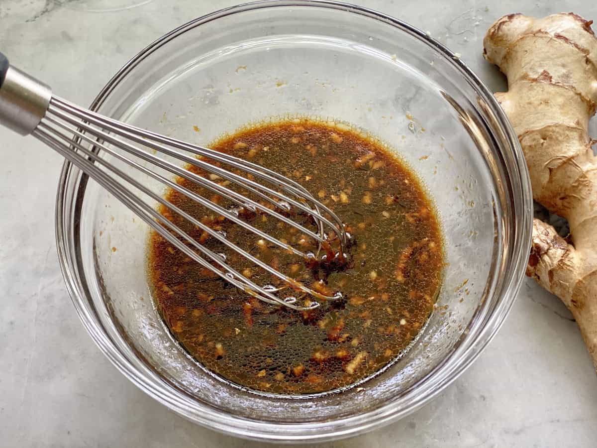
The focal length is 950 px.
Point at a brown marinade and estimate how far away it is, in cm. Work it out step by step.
Location: (366, 280)
Edges: (191, 355), (418, 182)
Apparent size = √((418 − 191)² + (355 − 182)²) = 285 px
Real size ≈ 12.8 cm
Distance from the camera = focal length × real size / apparent size = 950 × 12.8 / 285 = 42.7 cm
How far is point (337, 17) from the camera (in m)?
0.45
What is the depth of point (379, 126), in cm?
46.9
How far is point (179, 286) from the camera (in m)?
0.43
